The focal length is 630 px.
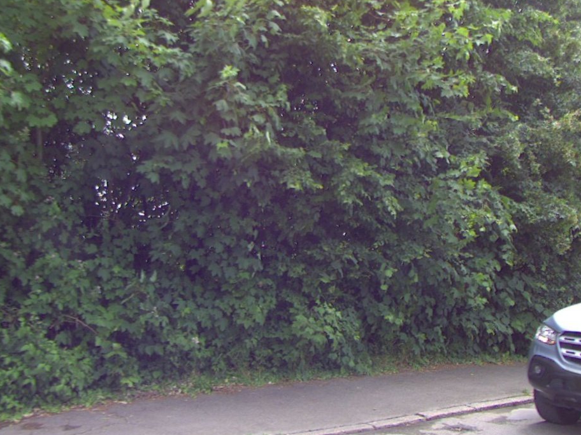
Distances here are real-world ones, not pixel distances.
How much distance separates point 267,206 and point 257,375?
2049mm

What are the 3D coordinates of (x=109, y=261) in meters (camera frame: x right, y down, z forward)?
(-2.03, 0.47, 6.86)

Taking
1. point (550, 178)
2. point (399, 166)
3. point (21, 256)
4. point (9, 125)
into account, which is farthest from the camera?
point (550, 178)

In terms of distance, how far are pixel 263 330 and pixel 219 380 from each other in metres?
1.06

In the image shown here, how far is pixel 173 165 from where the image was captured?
6.46 metres

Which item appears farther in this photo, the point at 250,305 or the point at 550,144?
the point at 550,144

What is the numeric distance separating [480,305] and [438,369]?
6.41 feet

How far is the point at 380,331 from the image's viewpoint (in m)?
9.59

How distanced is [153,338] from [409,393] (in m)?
3.08

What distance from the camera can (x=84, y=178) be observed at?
7.28 m

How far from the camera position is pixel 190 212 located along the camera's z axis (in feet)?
23.3

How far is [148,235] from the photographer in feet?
22.7

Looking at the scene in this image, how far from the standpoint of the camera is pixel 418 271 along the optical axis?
949cm

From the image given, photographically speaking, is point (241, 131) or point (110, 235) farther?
point (110, 235)

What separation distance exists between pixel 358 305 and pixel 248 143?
369cm

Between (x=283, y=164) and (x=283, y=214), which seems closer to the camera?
(x=283, y=164)

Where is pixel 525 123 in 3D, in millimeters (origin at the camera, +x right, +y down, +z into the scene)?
(3697, -1431, 11011)

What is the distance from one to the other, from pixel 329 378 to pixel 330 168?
258cm

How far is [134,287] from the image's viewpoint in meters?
6.93

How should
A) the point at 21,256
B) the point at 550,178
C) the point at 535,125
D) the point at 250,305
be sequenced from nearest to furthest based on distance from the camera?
the point at 21,256 → the point at 250,305 → the point at 535,125 → the point at 550,178

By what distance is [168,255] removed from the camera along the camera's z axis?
717cm

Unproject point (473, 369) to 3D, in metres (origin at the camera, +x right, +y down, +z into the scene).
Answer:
(2.57, 2.11, 9.42)

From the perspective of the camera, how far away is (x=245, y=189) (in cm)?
722
